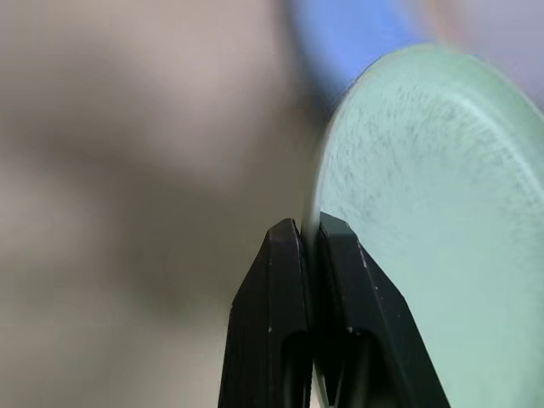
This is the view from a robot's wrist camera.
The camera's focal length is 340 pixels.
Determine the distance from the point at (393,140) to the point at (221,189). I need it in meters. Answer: Straight line: 0.08 meters.
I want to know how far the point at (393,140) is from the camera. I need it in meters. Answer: Roughly 0.14 meters from the viewpoint.
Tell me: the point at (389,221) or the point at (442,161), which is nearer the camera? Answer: The point at (389,221) is closest.
